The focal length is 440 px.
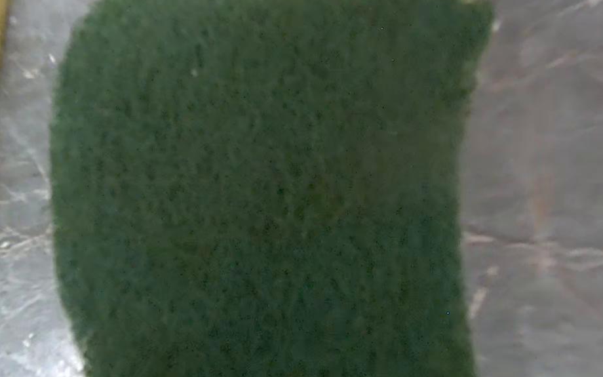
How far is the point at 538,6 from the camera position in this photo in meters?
0.10

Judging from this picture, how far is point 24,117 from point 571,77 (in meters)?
0.13

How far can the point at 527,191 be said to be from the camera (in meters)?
0.11

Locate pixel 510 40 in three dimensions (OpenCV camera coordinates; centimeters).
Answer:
(5.0, -3.3, 10.5)

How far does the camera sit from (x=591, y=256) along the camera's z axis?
107 mm

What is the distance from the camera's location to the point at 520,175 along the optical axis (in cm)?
10.6

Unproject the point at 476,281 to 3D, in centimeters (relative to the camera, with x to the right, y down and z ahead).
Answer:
(4.2, 2.1, 10.8)

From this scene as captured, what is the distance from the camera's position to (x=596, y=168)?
0.11 metres

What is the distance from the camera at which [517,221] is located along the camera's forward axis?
0.11 m

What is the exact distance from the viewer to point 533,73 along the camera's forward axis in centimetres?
10.5

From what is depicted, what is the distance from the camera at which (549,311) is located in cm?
10.7
